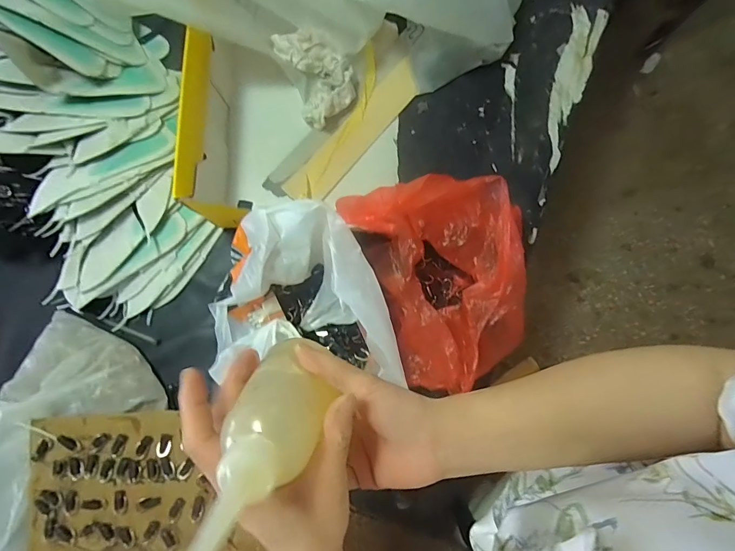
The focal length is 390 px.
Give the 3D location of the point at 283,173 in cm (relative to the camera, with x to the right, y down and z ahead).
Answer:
(-11.4, -13.9, 53.2)

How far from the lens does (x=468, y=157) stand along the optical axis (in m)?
0.541

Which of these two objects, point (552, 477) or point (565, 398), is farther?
point (552, 477)

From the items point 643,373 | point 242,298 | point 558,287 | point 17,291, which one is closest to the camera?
point 643,373

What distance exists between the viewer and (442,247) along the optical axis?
1.514ft

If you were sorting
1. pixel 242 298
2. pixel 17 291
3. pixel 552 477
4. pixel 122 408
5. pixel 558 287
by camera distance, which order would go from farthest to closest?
1. pixel 558 287
2. pixel 17 291
3. pixel 122 408
4. pixel 242 298
5. pixel 552 477

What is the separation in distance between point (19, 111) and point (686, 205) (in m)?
1.746

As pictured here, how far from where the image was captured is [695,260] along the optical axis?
1.303 metres

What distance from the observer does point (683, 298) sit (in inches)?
50.93

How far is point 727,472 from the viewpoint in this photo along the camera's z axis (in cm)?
19.1

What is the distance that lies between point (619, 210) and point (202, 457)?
1.471m

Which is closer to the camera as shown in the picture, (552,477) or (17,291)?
(552,477)

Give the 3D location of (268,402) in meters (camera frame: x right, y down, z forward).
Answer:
(-0.057, 0.073, 0.224)

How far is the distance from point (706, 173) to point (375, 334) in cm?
156.3

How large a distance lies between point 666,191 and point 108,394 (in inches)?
65.18

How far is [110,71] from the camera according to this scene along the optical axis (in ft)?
1.657

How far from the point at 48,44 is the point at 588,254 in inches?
55.21

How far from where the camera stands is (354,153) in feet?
1.754

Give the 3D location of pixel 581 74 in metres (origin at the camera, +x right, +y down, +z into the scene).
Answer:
(0.306, -0.288, 0.560)

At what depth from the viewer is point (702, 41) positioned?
1.299 m

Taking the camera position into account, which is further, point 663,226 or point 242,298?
point 663,226

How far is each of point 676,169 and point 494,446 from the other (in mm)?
1548

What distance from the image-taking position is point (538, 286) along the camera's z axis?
1266mm
